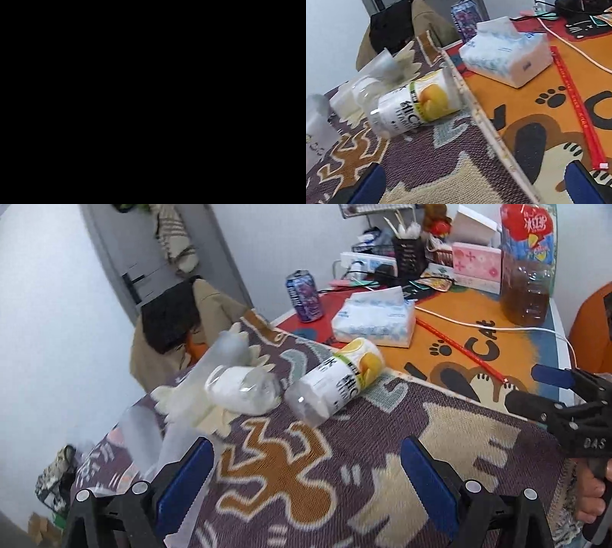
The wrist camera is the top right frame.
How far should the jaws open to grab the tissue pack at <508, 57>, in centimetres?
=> 8.6
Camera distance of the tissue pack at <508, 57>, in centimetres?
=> 30.9
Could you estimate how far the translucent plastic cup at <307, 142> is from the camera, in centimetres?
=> 32.0
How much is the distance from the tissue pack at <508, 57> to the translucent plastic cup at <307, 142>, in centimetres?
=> 37.2
